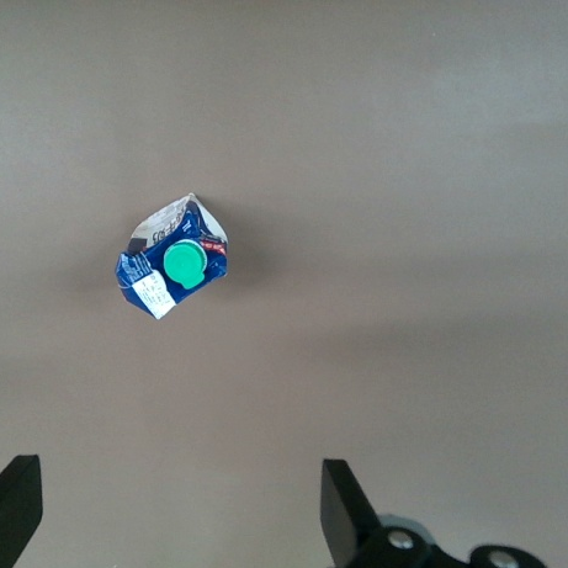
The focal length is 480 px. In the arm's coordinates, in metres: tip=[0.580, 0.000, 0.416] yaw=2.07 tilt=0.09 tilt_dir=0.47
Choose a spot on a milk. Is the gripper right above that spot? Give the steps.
Milk: pixel (170, 270)
Spot straight below the gripper: (205, 276)
Error right in the picture ≈ -0.025 m
Error up in the picture ≈ 0.036 m
Picture right, in the arm's axes = (cos(yaw), sin(yaw)) = (cos(2.07), sin(2.07)) = (-0.479, 0.878)
Picture up, in the arm's axes = (-sin(yaw), cos(yaw)) = (-0.878, -0.479)
Move = error right × picture right + error up × picture up = -0.025 × (-0.479, 0.878) + 0.036 × (-0.878, -0.479) = (-0.020, -0.039) m
New position = tip + move = (0.580, 0.000) + (-0.020, -0.039) = (0.560, -0.039) m
Distance to move = √((-0.020)² + (-0.039)²) = 0.044 m
Lined up (within 0.02 m)? 0.044 ≥ 0.02, so no
